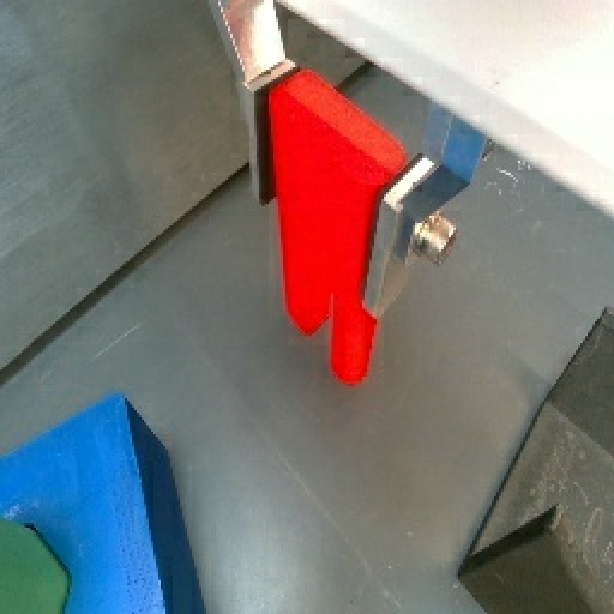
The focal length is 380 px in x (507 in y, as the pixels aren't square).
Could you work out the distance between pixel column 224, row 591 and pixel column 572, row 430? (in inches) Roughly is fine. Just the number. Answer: 6
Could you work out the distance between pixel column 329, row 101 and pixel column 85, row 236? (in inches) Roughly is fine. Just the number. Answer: 6
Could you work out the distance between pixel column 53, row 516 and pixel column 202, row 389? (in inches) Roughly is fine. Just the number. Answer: 3
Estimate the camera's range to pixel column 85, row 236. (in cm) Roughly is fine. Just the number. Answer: 21
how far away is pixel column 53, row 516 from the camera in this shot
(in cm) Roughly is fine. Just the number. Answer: 12
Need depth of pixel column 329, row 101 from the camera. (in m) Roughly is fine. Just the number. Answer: 0.12
